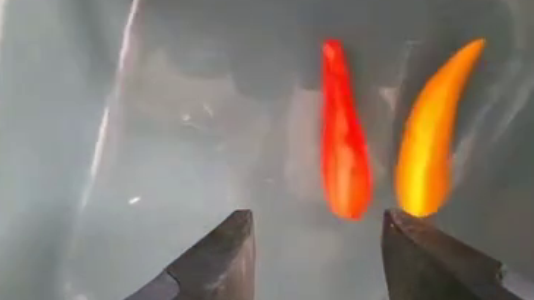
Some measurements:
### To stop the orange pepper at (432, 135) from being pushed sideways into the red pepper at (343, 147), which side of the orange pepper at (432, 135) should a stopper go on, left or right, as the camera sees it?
left

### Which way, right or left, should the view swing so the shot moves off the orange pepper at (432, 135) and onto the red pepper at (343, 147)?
left

